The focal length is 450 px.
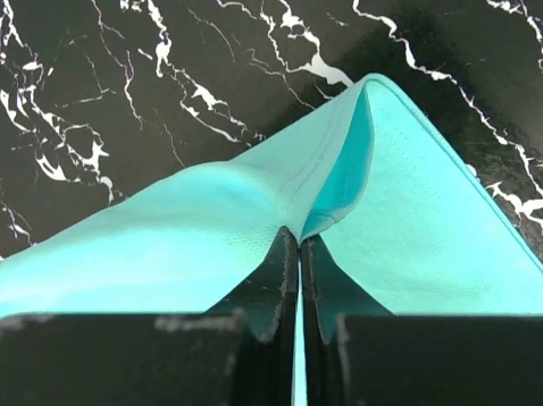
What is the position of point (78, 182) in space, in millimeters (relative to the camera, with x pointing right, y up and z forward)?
(-127, 14, 303)

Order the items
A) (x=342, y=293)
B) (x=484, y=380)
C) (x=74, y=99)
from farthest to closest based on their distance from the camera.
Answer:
(x=74, y=99) → (x=342, y=293) → (x=484, y=380)

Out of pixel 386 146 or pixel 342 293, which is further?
pixel 386 146

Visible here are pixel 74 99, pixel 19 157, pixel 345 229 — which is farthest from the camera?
pixel 19 157

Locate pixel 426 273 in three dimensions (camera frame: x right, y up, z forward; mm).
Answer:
(81, -37, 229)

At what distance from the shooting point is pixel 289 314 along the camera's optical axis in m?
0.081

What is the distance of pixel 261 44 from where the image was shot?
0.243 m

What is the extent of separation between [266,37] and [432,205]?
5.00 inches

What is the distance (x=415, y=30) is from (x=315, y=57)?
5.3 centimetres

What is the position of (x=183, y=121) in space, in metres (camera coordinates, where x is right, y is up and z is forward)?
(-0.052, 0.049, 0.268)

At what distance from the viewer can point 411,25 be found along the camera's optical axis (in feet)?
0.702

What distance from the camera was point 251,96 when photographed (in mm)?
250

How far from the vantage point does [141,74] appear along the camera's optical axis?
10.76 inches

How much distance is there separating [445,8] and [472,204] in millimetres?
98

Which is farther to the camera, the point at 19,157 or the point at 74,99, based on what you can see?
the point at 19,157

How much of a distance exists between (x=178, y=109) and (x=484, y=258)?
0.190m

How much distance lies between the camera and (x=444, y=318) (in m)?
0.034

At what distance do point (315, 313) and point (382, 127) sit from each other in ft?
0.531

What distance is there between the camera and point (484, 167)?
0.699 ft

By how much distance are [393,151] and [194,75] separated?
124 mm

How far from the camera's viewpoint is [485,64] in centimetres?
20.5

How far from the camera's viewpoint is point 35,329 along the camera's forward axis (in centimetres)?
3.6
